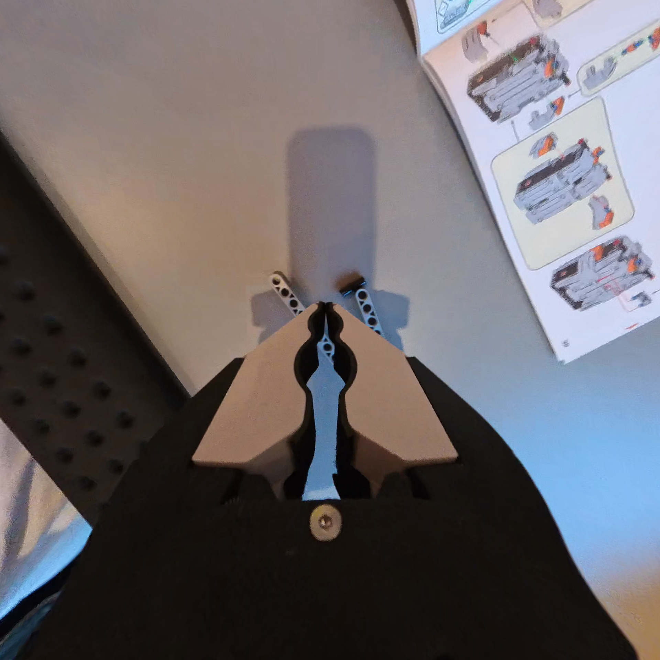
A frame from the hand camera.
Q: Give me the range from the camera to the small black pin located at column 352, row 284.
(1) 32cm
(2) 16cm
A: 2
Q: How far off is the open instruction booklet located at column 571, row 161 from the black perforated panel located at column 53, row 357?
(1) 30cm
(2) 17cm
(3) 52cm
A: 1
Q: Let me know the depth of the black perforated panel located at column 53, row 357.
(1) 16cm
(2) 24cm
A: 1
